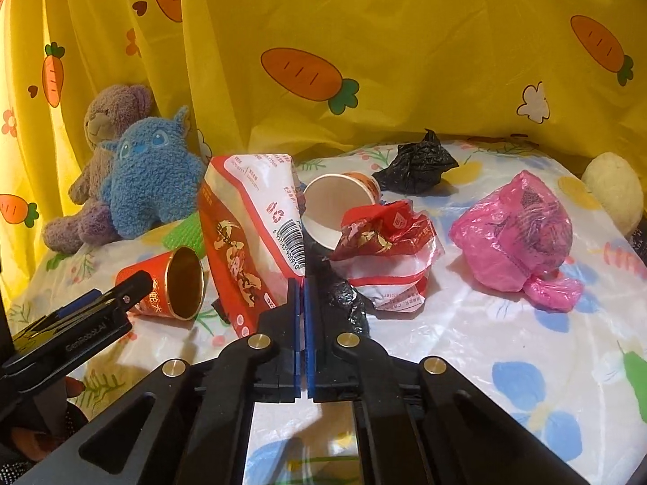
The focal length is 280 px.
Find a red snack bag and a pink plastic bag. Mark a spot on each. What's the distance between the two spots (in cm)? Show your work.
Red snack bag: at (387, 248), depth ≈ 18.6 cm
Pink plastic bag: at (515, 236), depth ≈ 15.1 cm
Gap across the image ≈ 9.0 cm
Depth gap = 18.6 - 15.1 = 3.5 cm
Straight-line distance = sqrt(gap across the image^2 + depth gap^2) = sqrt(9.0^2 + 3.5^2) = 9.7 cm
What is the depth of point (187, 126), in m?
0.438
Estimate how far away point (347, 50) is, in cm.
35.9
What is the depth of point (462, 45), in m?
0.250
